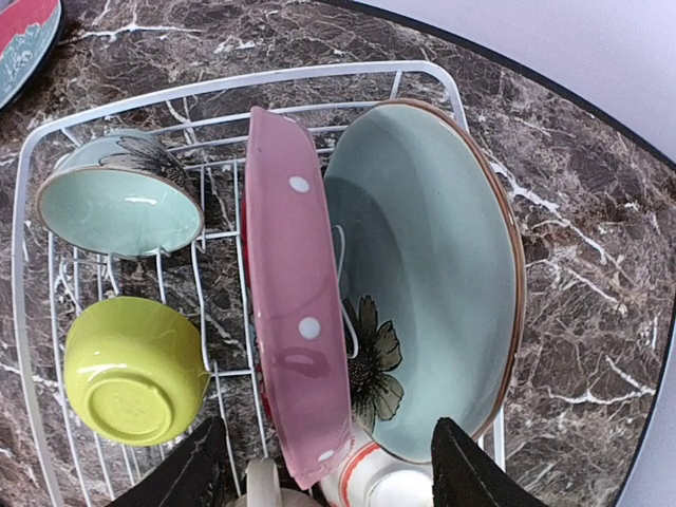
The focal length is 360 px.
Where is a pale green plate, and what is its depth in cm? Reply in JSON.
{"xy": [433, 243], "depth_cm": 16.4}
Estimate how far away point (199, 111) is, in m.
0.317
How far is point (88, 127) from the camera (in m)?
0.314
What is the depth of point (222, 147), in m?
0.313
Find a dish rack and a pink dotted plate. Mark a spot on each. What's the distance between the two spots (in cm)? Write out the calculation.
Dish rack: at (318, 72), depth ≈ 20.3 cm
Pink dotted plate: at (290, 297), depth ≈ 10.1 cm
Difference in the image plane ≈ 12.3 cm
Depth difference = 20.3 - 10.1 = 10.2 cm
Straight-line distance = √(difference in the image plane² + depth difference²) = √(12.3² + 10.2²) = 16.0 cm
